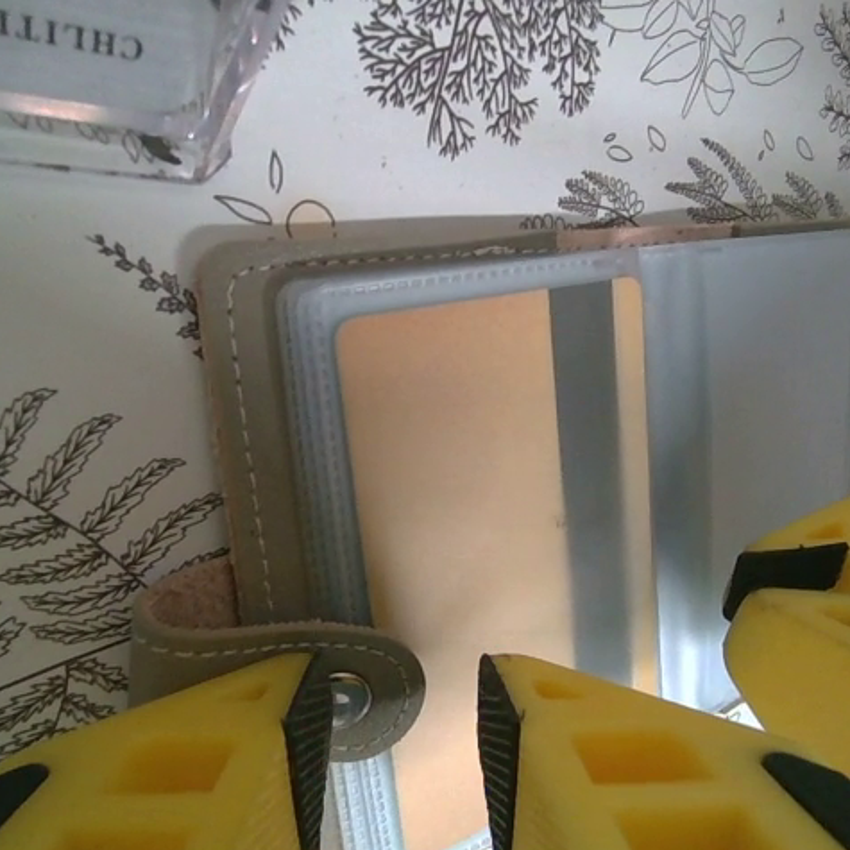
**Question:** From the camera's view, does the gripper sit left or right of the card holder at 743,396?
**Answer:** left

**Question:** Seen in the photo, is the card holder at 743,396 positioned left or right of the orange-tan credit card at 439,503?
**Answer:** right

